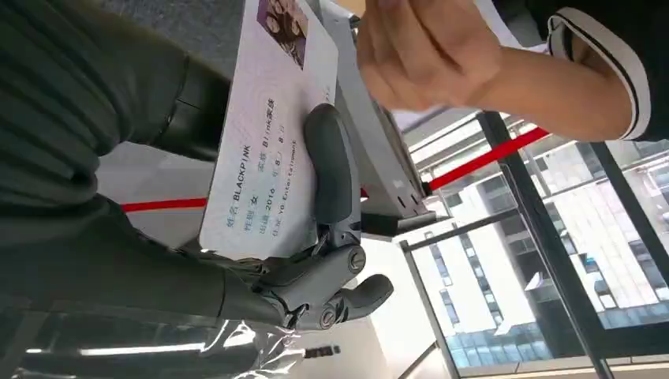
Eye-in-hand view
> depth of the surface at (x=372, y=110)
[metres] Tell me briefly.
1.51m from the camera.
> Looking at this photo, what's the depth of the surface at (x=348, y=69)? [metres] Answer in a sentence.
It's about 1.47m away.
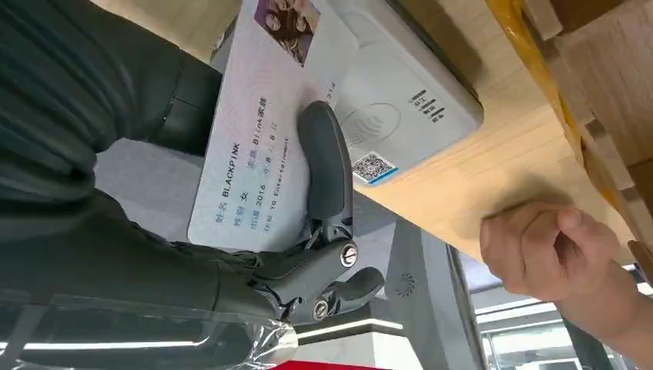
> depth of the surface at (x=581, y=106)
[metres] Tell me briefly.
0.08m from the camera.
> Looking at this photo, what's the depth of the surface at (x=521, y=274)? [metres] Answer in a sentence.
It's about 0.31m away.
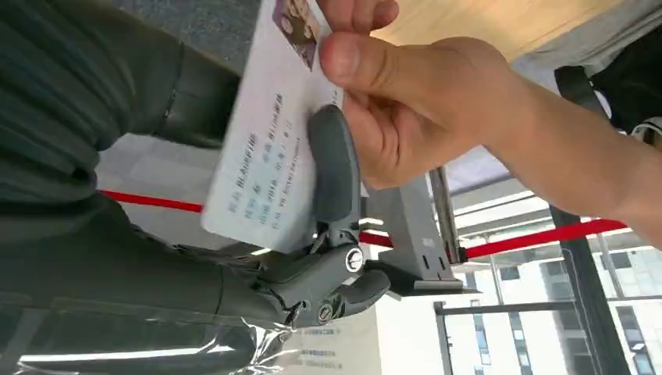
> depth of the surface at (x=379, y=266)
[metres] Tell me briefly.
1.25m from the camera.
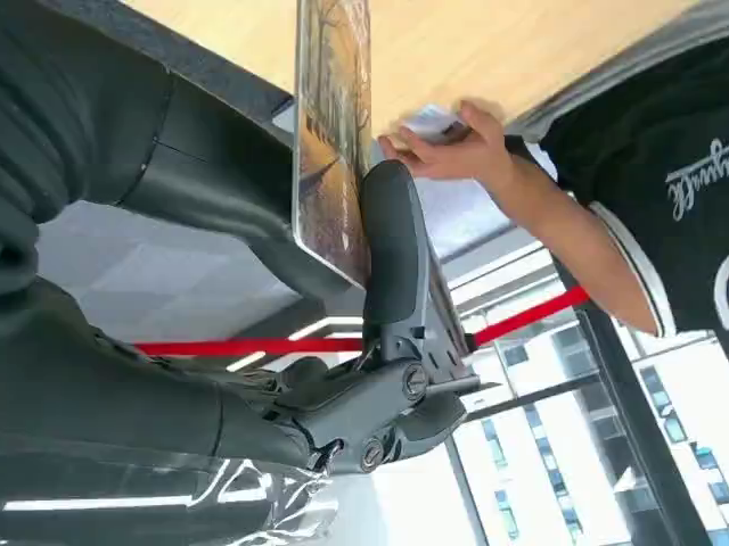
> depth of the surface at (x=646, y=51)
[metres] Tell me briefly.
0.59m from the camera.
